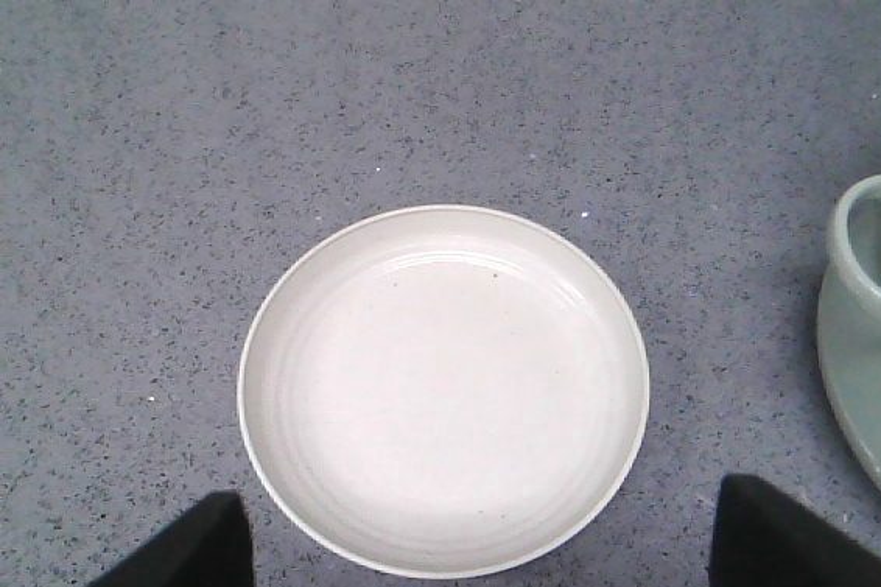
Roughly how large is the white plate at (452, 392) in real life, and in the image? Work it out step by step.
Real span ~ 19.0 cm
Opposite edges: (237, 392), (648, 392)
Apparent span = 648 - 237 = 411 px
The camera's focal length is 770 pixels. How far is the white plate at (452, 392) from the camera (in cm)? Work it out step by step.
Depth = focal length * real span / apparent span = 770 * 19.0 / 411 = 35.6 cm
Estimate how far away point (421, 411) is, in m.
0.377
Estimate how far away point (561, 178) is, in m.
0.460
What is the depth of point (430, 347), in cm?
39.4
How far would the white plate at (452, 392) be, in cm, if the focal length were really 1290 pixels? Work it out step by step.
Depth = focal length * real span / apparent span = 1290 * 19.0 / 411 = 59.6 cm
